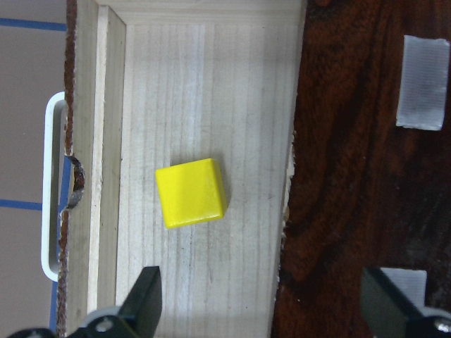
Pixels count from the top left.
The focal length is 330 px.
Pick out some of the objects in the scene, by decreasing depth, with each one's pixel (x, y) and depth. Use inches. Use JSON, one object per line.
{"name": "wooden drawer", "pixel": [157, 84], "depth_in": 12.4}
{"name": "yellow cube", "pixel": [190, 192], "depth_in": 10.6}
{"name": "silver tape piece", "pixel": [423, 91], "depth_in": 8.7}

